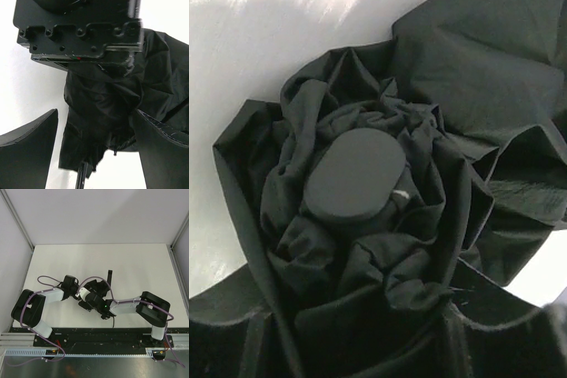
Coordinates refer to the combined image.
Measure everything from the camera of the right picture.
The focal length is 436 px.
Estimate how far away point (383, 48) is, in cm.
12.5
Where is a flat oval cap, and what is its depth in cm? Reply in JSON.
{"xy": [356, 173], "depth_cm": 9.0}
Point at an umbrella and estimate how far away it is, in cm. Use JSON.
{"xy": [484, 90], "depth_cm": 13.1}
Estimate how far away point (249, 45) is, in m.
0.10
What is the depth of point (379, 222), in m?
0.09
